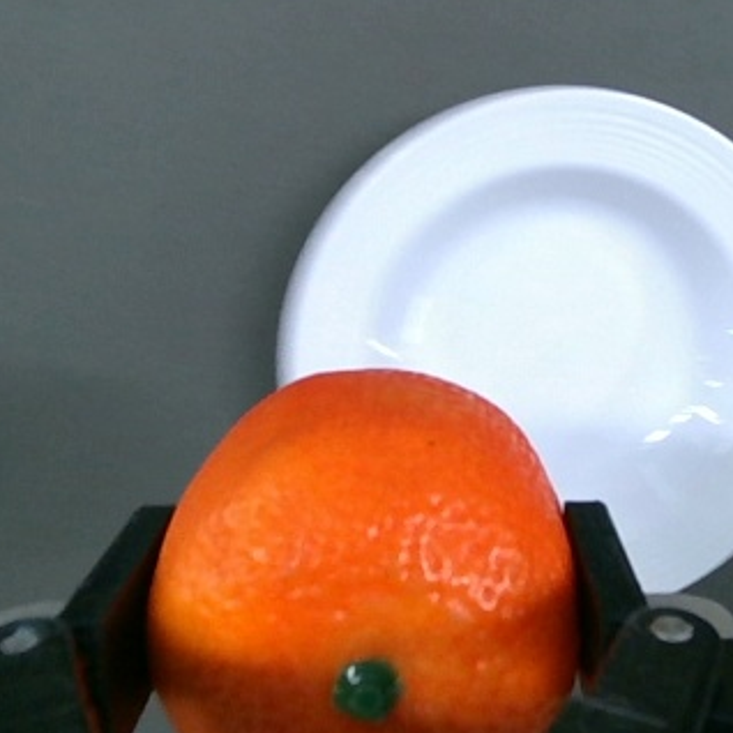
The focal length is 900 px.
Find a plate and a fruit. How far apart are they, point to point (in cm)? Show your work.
Plate: at (575, 291), depth ≈ 38.3 cm
Fruit: at (365, 579), depth ≈ 11.6 cm
Gap in the image plane ≈ 7.4 cm
Depth gap = 38.3 − 11.6 = 26.7 cm
Distance = √(gap in the image plane² + depth gap²) = √(7.4² + 26.7²) = 27.7 cm
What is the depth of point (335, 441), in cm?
12.7
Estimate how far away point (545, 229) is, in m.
0.38
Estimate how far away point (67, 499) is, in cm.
38.9
